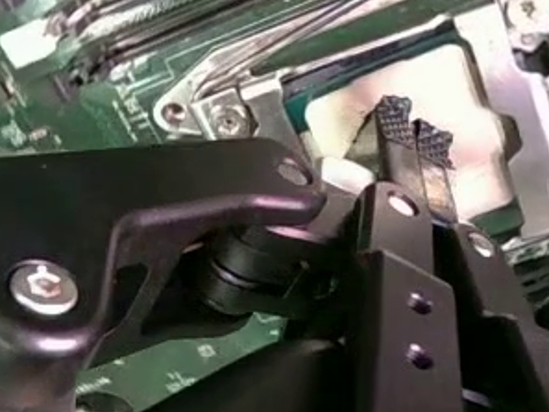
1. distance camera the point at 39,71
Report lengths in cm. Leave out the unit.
15.4
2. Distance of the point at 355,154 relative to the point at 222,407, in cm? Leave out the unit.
9.6
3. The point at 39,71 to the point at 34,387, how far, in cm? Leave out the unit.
9.8
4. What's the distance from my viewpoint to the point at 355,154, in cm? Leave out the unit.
16.2
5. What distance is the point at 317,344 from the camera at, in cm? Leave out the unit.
8.8
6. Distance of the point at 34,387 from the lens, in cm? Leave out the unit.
7.1
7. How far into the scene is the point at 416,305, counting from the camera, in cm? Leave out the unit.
9.3
